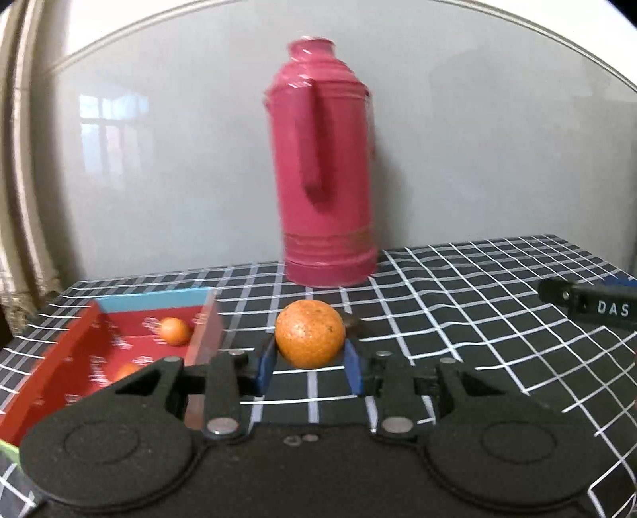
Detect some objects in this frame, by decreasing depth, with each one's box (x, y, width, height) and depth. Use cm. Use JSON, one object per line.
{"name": "pink thermos", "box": [265, 38, 112, 249], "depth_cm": 32.1}
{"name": "red box", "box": [0, 288, 223, 157], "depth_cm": 31.2}

